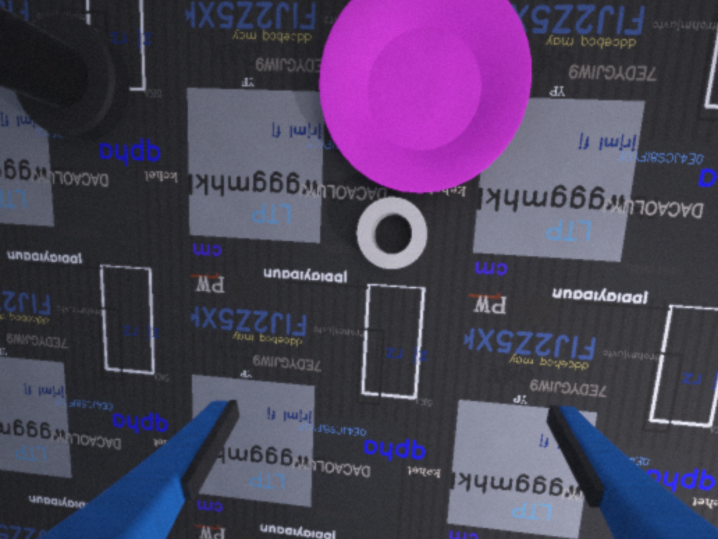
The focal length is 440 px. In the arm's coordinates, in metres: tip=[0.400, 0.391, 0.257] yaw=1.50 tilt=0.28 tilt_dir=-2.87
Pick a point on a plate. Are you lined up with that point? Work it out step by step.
Plate: at (425, 77)
Going straight down, the gripper lands at: (421, 313)
Error right in the image: about -0.003 m
Error up in the image: about 0.181 m
Image right, in the arm's axes = (cos(yaw), sin(yaw)) = (cos(1.50), sin(1.50)) = (0.071, 0.997)
Image up, in the arm's axes = (-sin(yaw), cos(yaw)) = (-0.997, 0.071)
Move = error right * image right + error up * image up = -0.003 * (0.071, 0.997) + 0.181 * (-0.997, 0.071) = (-0.181, 0.010) m
Goal = tip + move = (0.400, 0.391) + (-0.181, 0.010) = (0.219, 0.401) m
Distance to move = sqrt((-0.181)^2 + 0.010^2) = 0.181 m
Lined up (within 0.02 m)? 0.181 >= 0.02, so no
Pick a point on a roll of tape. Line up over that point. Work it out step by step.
Roll of tape: at (372, 224)
Going straight down, the gripper lands at: (421, 313)
Error right in the image: about -0.040 m
Error up in the image: about 0.070 m
Image right, in the arm's axes = (cos(yaw), sin(yaw)) = (cos(1.50), sin(1.50)) = (0.071, 0.997)
Image up, in the arm's axes = (-sin(yaw), cos(yaw)) = (-0.997, 0.071)
Move = error right * image right + error up * image up = -0.040 * (0.071, 0.997) + 0.070 * (-0.997, 0.071) = (-0.073, -0.035) m
Goal = tip + move = (0.400, 0.391) + (-0.073, -0.035) = (0.327, 0.356) m
Distance to move = sqrt((-0.073)^2 + (-0.035)^2) = 0.081 m
Lined up before the move (within 0.02 m)? 0.081 >= 0.02, so no
